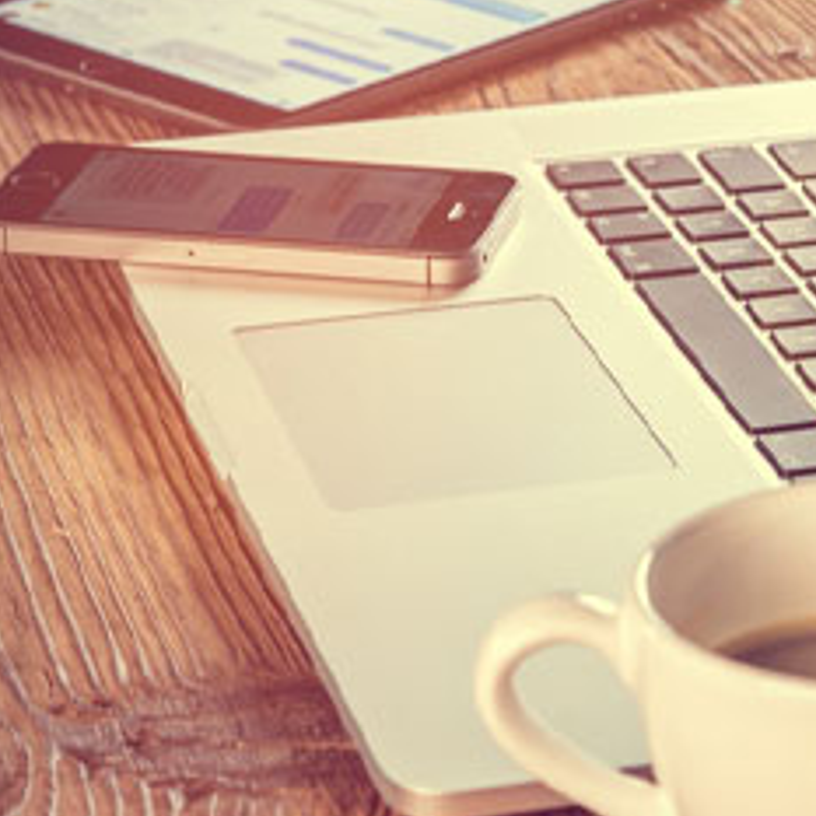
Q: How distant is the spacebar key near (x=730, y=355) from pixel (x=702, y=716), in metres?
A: 0.218 m
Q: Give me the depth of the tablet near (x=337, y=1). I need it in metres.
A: 1.137 m
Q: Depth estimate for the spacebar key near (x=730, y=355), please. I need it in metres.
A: 0.918 m
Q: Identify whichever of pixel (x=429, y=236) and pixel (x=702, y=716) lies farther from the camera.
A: Pixel (x=429, y=236)
